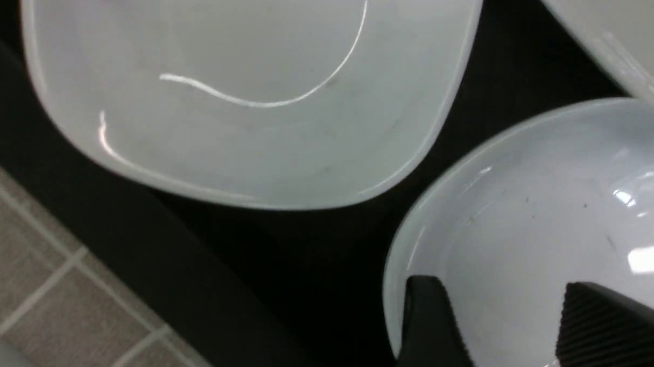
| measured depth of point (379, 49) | 6 inches |
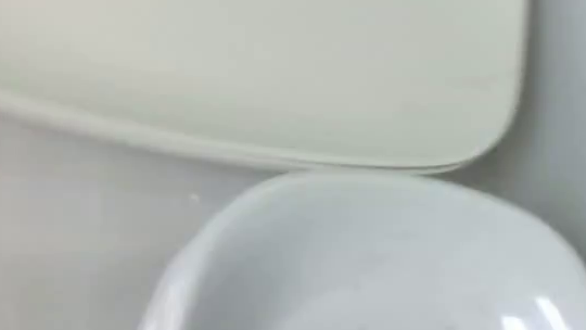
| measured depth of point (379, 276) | 10 inches |
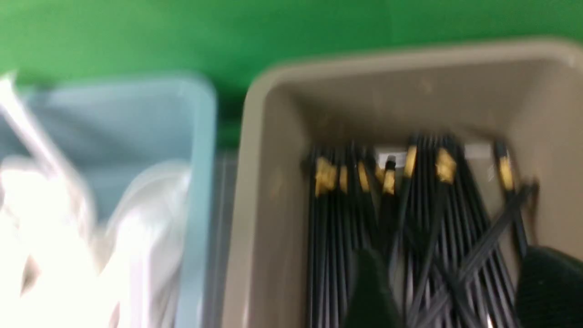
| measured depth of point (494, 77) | 10 inches |
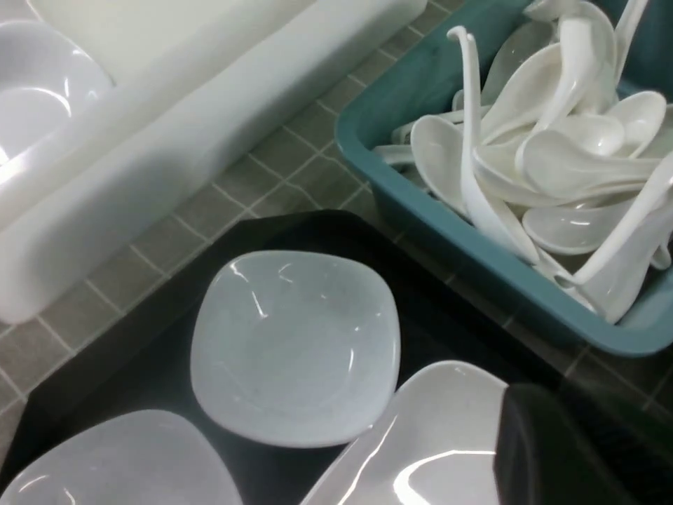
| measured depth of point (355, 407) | 15 inches |
